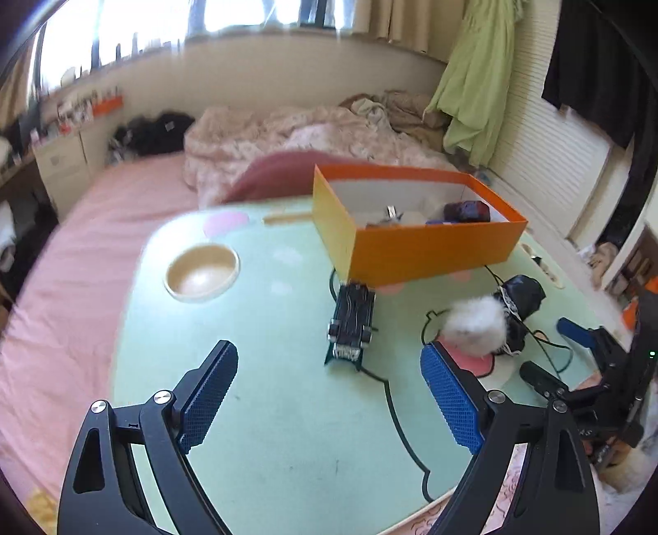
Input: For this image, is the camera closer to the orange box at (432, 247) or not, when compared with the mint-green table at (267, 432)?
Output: nope
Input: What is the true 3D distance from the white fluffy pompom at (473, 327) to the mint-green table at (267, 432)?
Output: approx. 0.156 m
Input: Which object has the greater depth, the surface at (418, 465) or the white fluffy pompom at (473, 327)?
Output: the white fluffy pompom at (473, 327)
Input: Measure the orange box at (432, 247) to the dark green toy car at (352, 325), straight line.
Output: approx. 0.100 m
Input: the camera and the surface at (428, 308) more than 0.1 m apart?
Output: yep
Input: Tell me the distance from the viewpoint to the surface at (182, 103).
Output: approx. 0.913 m
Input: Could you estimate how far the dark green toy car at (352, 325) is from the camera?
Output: approx. 0.172 m
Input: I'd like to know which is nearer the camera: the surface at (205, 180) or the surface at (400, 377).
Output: the surface at (400, 377)
